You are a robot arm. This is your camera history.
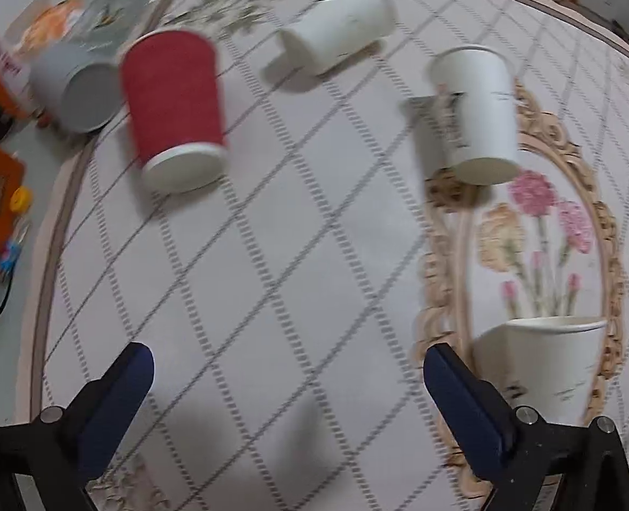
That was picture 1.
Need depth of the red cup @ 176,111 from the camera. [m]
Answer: 0.184 meters.
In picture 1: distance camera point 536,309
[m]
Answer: 0.200 meters.
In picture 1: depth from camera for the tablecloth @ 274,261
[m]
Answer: 0.220 meters.
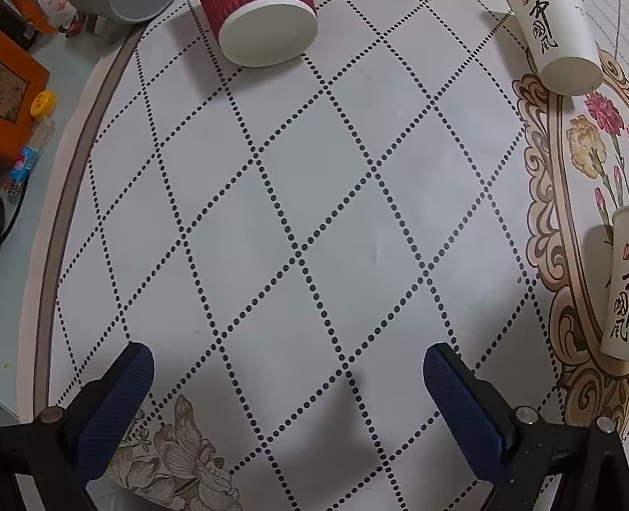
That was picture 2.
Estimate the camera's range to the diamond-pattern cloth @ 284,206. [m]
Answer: 0.175 meters.
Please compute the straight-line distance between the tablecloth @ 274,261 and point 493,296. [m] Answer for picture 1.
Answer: 0.156 meters.
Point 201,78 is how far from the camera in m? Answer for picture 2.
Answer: 0.193 meters.
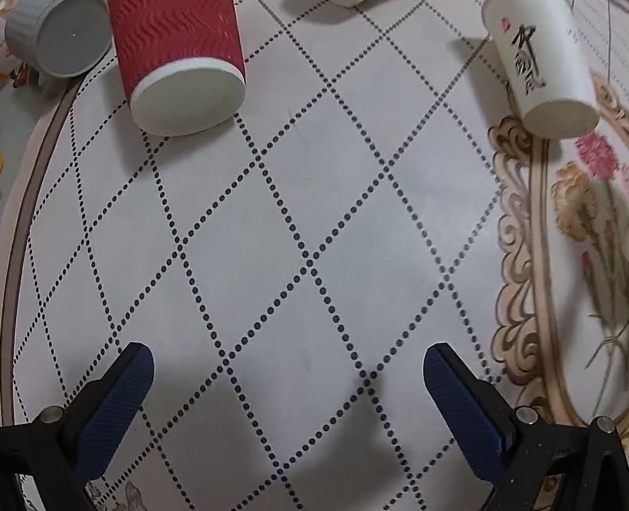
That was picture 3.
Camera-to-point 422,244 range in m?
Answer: 0.155 meters.
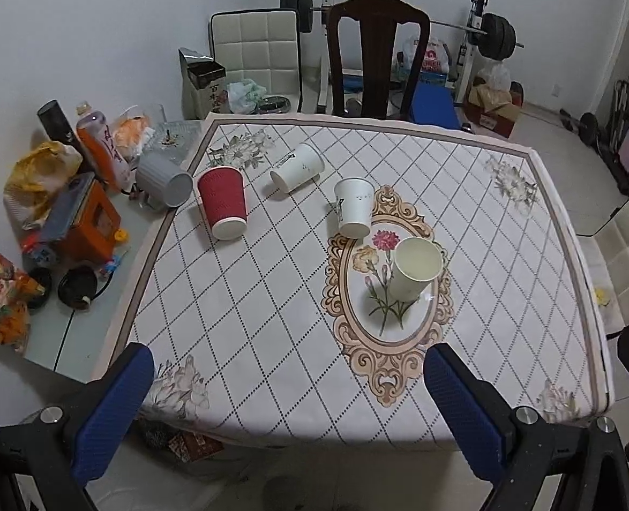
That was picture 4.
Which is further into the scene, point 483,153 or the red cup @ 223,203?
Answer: Point 483,153.
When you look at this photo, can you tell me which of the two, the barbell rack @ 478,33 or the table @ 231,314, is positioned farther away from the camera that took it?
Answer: The barbell rack.
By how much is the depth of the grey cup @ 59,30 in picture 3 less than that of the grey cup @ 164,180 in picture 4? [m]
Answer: 0.405 meters.
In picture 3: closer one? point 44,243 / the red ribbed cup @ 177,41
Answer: The red ribbed cup @ 177,41.
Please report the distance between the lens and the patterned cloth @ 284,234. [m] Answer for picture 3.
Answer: 0.158 meters.
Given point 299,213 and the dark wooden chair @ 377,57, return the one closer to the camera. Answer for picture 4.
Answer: Point 299,213.
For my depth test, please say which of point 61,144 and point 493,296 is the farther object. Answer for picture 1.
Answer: Point 61,144.
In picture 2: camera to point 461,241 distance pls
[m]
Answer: 0.165 meters.
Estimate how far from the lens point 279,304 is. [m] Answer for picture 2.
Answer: 0.167 meters.
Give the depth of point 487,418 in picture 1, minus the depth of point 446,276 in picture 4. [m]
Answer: -0.451 meters.
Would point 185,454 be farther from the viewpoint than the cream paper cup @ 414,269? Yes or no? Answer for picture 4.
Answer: Yes.
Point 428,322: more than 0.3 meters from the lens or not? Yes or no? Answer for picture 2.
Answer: No.
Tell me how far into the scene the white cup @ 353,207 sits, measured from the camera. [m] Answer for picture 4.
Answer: 0.530 meters.
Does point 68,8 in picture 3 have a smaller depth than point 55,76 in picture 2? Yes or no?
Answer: Yes.
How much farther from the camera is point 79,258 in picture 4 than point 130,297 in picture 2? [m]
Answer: 0.330 meters.
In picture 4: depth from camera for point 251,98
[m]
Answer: 1.251 meters.
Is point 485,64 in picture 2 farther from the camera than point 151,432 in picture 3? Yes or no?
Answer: Yes.
